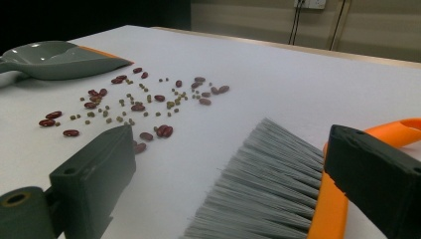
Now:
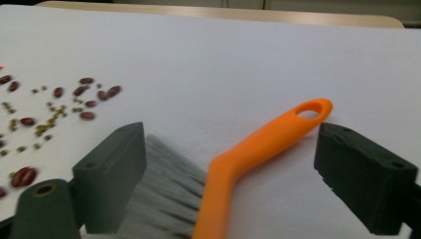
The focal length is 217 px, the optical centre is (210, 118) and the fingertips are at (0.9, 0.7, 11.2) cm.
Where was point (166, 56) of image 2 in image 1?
[262, 72]
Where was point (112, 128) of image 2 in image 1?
[227, 113]
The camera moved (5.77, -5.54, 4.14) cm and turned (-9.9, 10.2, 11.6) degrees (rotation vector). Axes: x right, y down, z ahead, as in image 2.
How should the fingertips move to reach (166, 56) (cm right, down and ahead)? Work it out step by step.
Match in image 1: (262, 72)
Lens distortion: small
Corrected for the turn = (262, 72) rotated by (9.9, -10.2, -11.6) degrees = (210, 27)
Parallax in x = 210 - 166 = 44 px
Pixels from centre = 210 - 210 = 0 px
Depth = (focal length × move right - pixels from centre × move ahead) / parallax = (217 × 5.77 - 0 × 4.14) / 44 = (1252.09 - 0) / 44 = 1252.09 / 44 = 28.5 cm
Right of the camera = (x - centre x) × depth / focal length = (166 - 210) × 28.5 / 217 = -5.8 cm
Down from the camera = (y - centre y) × depth / focal length = (56 - 118) × 28.5 / 217 = -8.1 cm
Offset = (right, down, depth) - fingertips = (-5.8, -8.1, 28.5) - (0.9, 0.7, 11.2) = (-6.7, -8.8, 17.3) cm
Is that point where the fingertips would close? no
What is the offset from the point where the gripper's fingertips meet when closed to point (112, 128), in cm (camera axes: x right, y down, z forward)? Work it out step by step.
Match in image 1: (227, 113)
Lens distortion: small
Corrected for the turn = (227, 113) rotated by (9.9, -10.2, -11.6) degrees = (183, 76)
Parallax in x = 183 - 112 = 71 px
Pixels from centre = 183 - 210 = -27 px
Depth = (focal length × move right - pixels from centre × move ahead) / parallax = (217 × 5.77 - (-27) × 4.14) / 71 = (1252.09 - (-111.78)) / 71 = 1363.87 / 71 = 19.2 cm
Right of the camera = (x - centre x) × depth / focal length = (112 - 210) × 19.2 / 217 = -8.7 cm
Down from the camera = (y - centre y) × depth / focal length = (128 - 118) × 19.2 / 217 = 0.9 cm
Offset = (right, down, depth) - fingertips = (-8.7, 0.9, 19.2) - (0.9, 0.7, 11.2) = (-9.6, 0.2, 8.0) cm
Is that point where the fingertips would close? no
